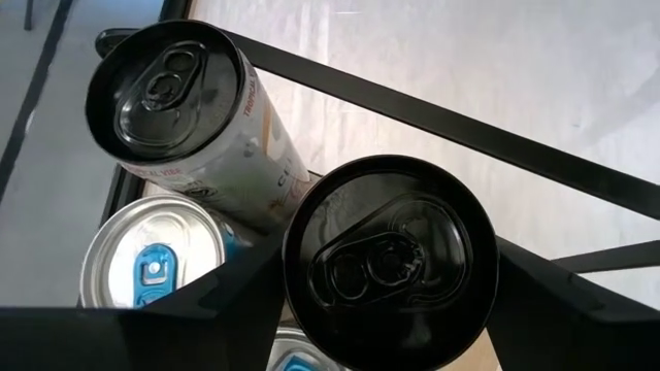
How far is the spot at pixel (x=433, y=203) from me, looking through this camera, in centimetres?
Maybe 9.0 cm.
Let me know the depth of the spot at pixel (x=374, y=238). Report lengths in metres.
About 0.087 m.
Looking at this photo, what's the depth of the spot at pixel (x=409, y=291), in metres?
Maybe 0.085 m.
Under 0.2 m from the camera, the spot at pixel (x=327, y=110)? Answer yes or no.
no
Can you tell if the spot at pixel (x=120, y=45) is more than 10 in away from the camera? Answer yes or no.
no
